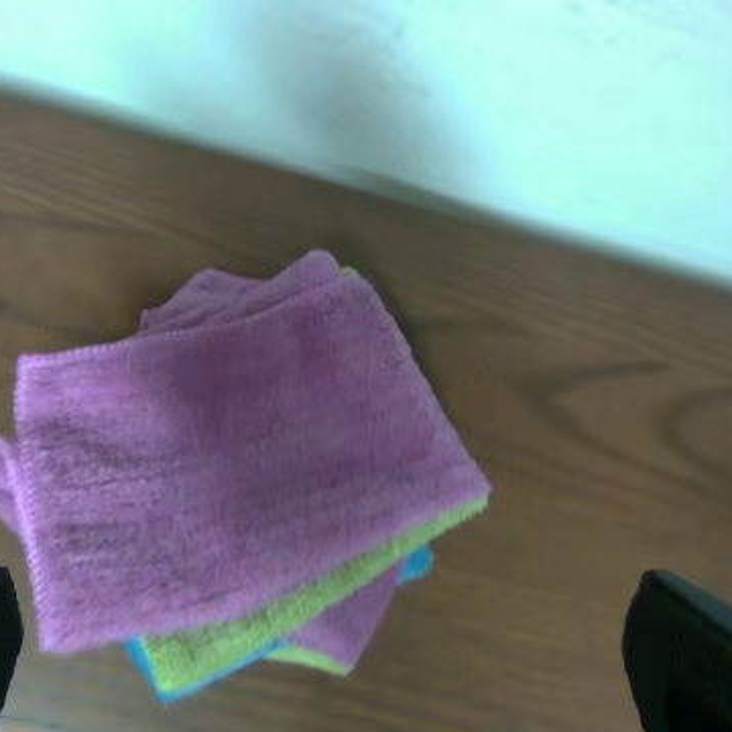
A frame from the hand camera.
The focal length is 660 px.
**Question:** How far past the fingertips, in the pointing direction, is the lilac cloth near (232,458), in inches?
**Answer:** 5.2 in more.

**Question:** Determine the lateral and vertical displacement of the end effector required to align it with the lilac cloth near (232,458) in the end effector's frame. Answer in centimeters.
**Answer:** It's 3.0 cm to the left and 6.4 cm down.

